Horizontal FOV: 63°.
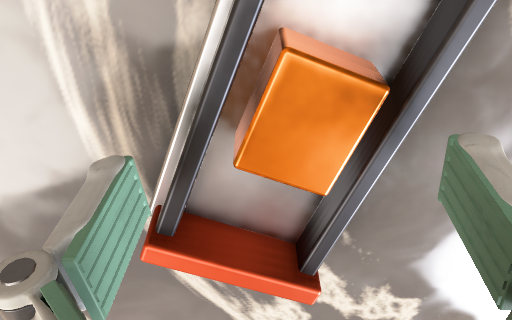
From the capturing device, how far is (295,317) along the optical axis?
242 mm

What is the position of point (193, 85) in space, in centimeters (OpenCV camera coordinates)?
(-2.2, -2.7, 15.0)

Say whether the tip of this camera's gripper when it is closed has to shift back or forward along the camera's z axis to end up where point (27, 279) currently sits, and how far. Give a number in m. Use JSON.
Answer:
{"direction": "back", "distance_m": 0.043}

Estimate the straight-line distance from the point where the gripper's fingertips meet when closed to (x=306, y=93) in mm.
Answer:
27

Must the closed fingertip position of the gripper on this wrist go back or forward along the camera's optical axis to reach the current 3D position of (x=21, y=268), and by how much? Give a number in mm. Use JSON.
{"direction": "back", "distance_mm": 41}

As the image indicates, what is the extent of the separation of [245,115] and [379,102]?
4.6cm

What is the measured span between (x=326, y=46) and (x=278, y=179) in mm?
47

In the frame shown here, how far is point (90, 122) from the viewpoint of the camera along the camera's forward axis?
0.174 m

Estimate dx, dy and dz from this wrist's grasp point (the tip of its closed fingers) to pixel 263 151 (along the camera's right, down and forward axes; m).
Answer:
(-0.008, -0.008, 0.001)

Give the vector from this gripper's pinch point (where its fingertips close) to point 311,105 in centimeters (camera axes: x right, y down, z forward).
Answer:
(0.7, -2.2, -0.7)

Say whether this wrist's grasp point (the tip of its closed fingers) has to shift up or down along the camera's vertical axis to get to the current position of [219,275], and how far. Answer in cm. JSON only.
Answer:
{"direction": "down", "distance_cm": 4.1}

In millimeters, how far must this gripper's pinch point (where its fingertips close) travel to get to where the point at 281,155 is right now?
7

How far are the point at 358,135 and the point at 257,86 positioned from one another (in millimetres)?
37

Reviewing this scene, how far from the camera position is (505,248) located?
96 mm

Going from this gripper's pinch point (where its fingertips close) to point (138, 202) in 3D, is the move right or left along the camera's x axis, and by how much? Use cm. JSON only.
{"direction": "left", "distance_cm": 4.8}

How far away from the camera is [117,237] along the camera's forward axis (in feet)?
0.394

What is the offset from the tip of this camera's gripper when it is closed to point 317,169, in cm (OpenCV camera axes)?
(1.1, -0.2, 0.5)

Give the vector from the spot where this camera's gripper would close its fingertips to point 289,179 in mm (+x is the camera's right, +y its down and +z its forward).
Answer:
(1, 2, 7)

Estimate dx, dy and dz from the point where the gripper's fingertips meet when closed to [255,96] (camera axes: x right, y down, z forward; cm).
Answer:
(-1.0, -2.6, 0.4)

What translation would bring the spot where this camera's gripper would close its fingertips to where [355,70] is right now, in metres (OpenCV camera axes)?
(0.020, -0.032, -0.010)
